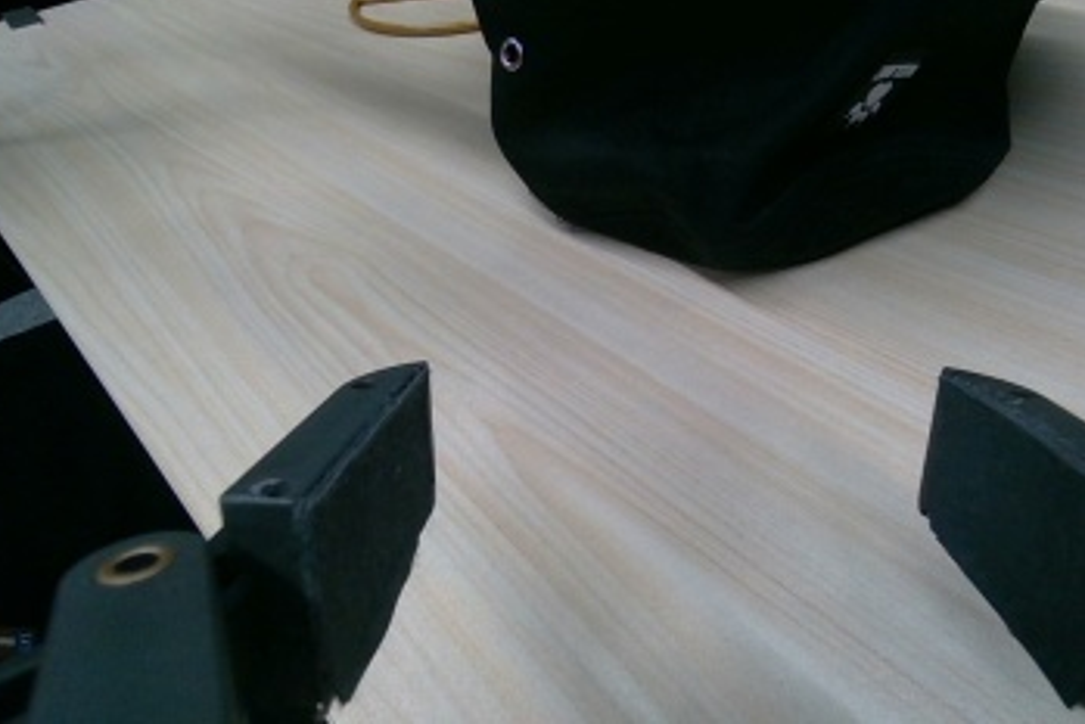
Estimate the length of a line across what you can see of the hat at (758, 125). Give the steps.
Physical size ≈ 18.3 cm
Opposite edges: (492, 125), (1008, 125)
Apparent size = 1008 − 492 = 516 px
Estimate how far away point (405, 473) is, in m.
0.08
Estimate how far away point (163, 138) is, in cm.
33.1
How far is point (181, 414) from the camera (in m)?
0.19
